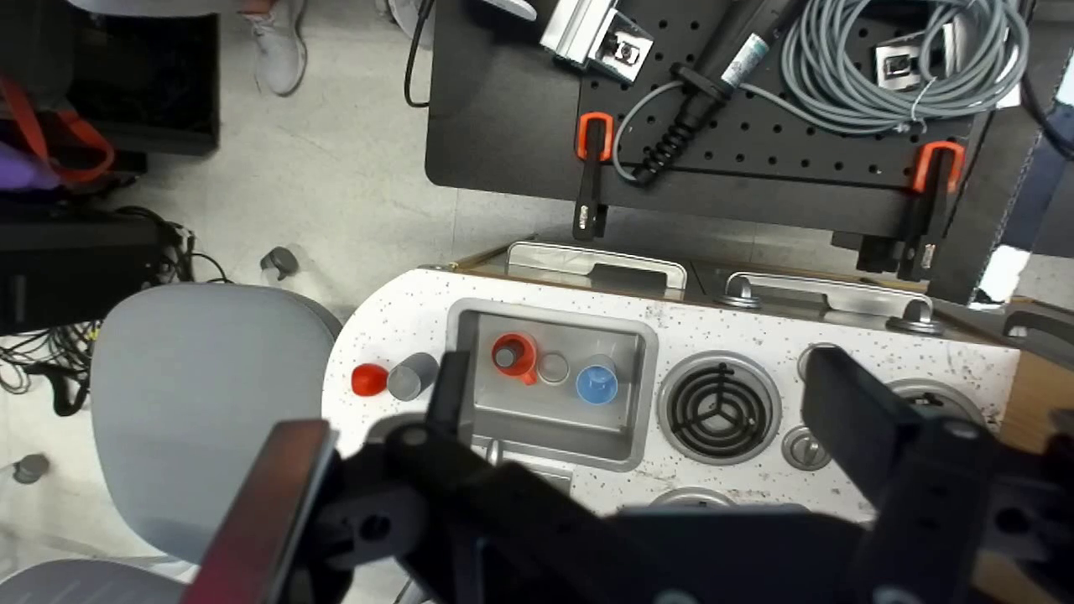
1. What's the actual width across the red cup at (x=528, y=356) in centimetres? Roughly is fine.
Around 6cm
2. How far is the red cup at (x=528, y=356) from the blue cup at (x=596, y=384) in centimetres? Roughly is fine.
Around 9cm
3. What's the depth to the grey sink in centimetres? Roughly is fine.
Around 80cm
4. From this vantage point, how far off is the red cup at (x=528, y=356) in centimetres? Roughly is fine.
Around 75cm
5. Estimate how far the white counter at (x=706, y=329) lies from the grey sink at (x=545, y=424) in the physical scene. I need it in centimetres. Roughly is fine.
Around 25cm
